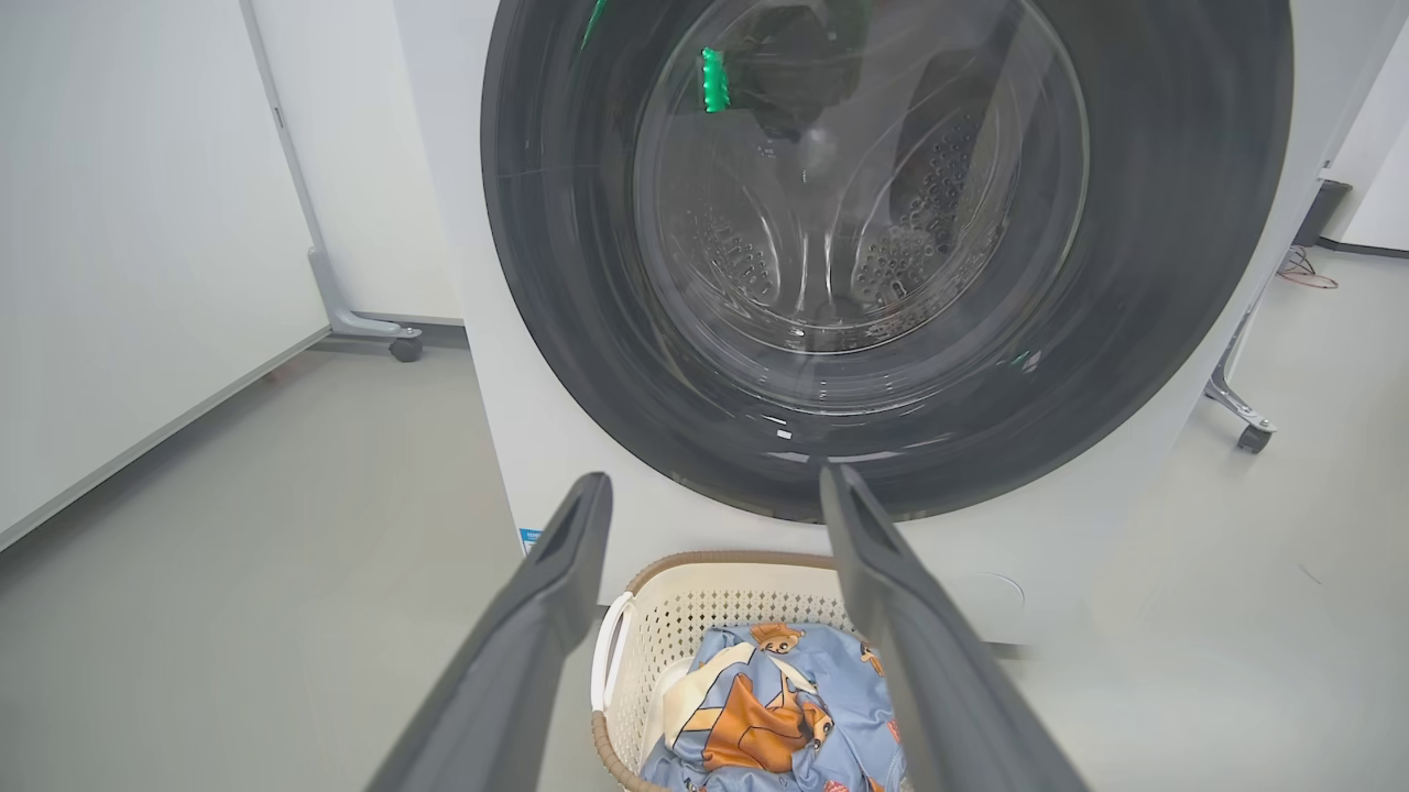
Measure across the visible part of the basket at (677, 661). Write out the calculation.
Real span ≈ 24.3 cm
Edges: (593, 733), (804, 555)
Span in pixels = √((804 - 593)² + (733 - 555)²) = 276 px
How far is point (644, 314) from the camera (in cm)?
41.7
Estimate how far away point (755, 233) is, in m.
0.42
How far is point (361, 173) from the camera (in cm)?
97.0
